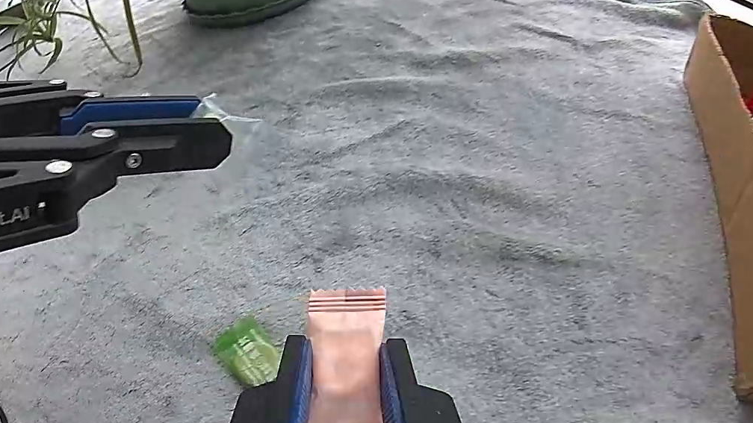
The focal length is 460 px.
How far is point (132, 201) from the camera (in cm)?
27.5
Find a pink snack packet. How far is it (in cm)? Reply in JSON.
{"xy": [346, 361], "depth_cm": 11.6}
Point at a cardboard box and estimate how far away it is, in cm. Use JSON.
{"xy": [733, 182], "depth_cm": 18.1}
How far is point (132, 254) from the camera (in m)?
0.251
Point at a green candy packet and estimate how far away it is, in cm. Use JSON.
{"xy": [249, 348], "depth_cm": 20.4}
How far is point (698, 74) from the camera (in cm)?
23.0
